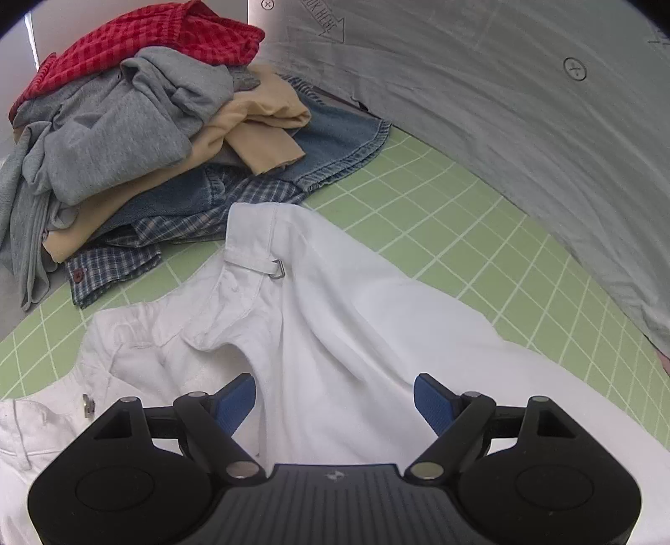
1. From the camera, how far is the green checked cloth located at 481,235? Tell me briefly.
Roughly 30.8 cm.
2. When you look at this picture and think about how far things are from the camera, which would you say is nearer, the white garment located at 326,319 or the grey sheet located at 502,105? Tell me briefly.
The white garment is closer.
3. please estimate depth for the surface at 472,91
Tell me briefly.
32.4 cm from the camera.
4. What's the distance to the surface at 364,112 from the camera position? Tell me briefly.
The surface at 364,112 sits about 44.3 cm away.
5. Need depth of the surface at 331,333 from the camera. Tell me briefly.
That's 19.5 cm.
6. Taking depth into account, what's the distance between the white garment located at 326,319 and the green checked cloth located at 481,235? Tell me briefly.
It's about 21.5 cm.
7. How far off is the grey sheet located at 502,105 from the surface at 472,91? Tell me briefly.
I'd say 4.8 cm.
